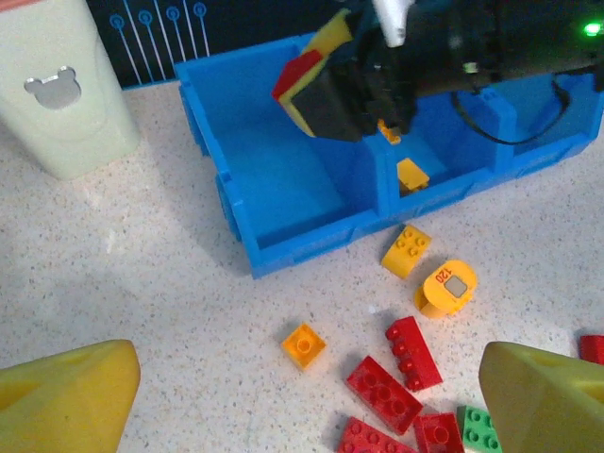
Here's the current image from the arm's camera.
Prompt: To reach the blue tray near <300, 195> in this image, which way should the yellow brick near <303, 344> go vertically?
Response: up

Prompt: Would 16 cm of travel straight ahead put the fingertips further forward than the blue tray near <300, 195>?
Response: no

